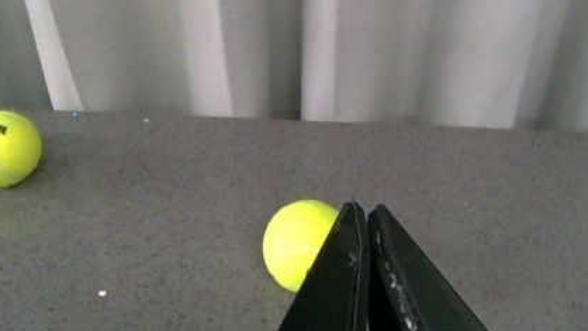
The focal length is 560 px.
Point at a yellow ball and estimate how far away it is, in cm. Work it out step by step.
Location: (294, 242)
Edge pixels: (273, 278), (312, 200)
Apparent size = sqrt((312 - 273)^2 + (278 - 200)^2) = 87 px
Actual size: about 6.2 cm
Distance = focal length * actual size / apparent size = 560 * 6.2 / 87 = 39.9 cm
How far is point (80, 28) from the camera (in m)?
0.569
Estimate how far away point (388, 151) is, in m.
0.574
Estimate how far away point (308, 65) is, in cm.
59.0
